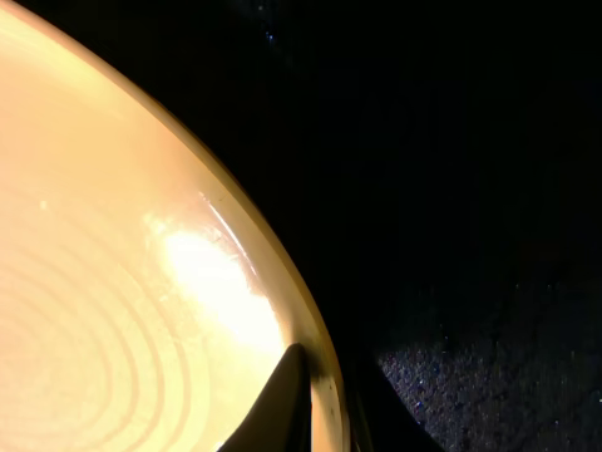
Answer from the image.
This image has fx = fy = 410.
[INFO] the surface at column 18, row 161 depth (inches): 3.4
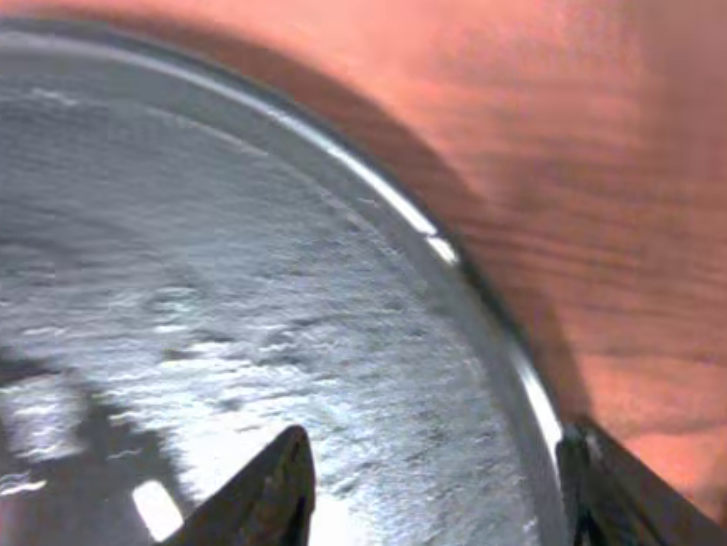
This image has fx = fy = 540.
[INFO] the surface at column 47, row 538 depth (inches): 7.2
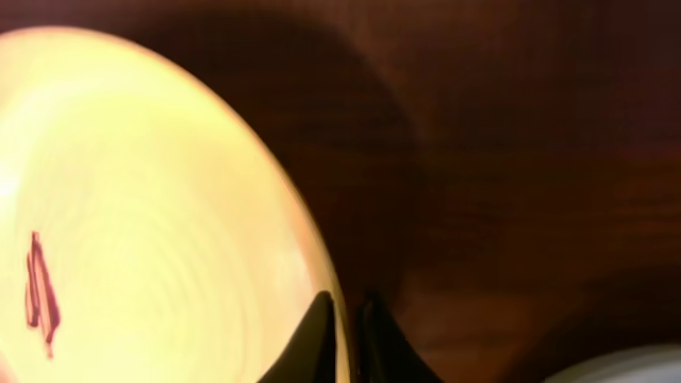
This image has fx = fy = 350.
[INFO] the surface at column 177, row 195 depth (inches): 4.6
